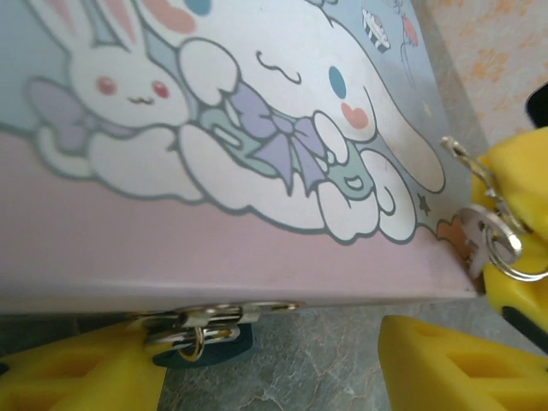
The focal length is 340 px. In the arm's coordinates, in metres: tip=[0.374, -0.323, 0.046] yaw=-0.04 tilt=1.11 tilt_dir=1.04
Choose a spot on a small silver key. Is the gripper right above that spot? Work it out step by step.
Small silver key: at (473, 233)
Where the gripper would land: (274, 330)
Offset right in the image: about 0.013 m
Offset up in the image: about 0.018 m
Image right, in the arm's axes = (cos(yaw), sin(yaw)) = (cos(-0.04), sin(-0.04)) = (0.999, -0.040)
Image up, in the arm's axes = (-sin(yaw), cos(yaw)) = (0.040, 0.999)
Move = offset right * image right + offset up * image up = 0.013 * (0.999, -0.040) + 0.018 * (0.040, 0.999) = (0.014, 0.017) m
Target = tip + move = (0.374, -0.323) + (0.014, 0.017) = (0.388, -0.306) m
Length of the move = sqrt(0.014^2 + 0.017^2) = 0.022 m
Lined up (within 0.02 m)? 0.022 >= 0.02, so no
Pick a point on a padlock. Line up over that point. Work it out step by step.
Padlock: at (202, 336)
Where the gripper would land: (274, 330)
Offset right in the image: about -0.029 m
Offset up in the image: about -0.004 m
Image right, in the arm's axes = (cos(yaw), sin(yaw)) = (cos(-0.04), sin(-0.04)) = (0.999, -0.040)
Image up, in the arm's axes = (-sin(yaw), cos(yaw)) = (0.040, 0.999)
Move = offset right * image right + offset up * image up = -0.029 * (0.999, -0.040) + (-0.004) * (0.040, 0.999) = (-0.029, -0.003) m
Target = tip + move = (0.374, -0.323) + (-0.029, -0.003) = (0.345, -0.326) m
Length of the move = sqrt((-0.029)^2 + (-0.003)^2) = 0.029 m
Lined up before moving (within 0.02 m)? 0.029 >= 0.02, so no
